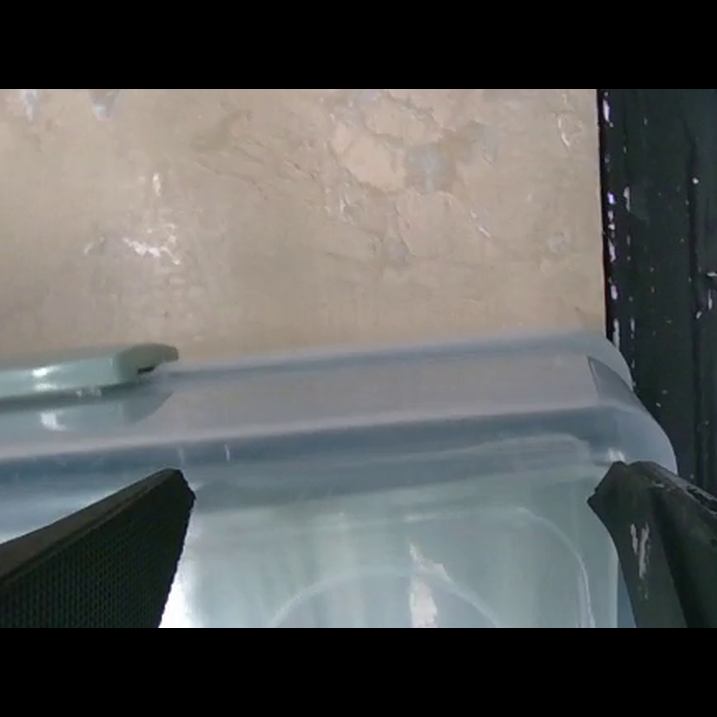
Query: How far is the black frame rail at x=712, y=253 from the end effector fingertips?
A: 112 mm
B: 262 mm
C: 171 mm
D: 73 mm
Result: B
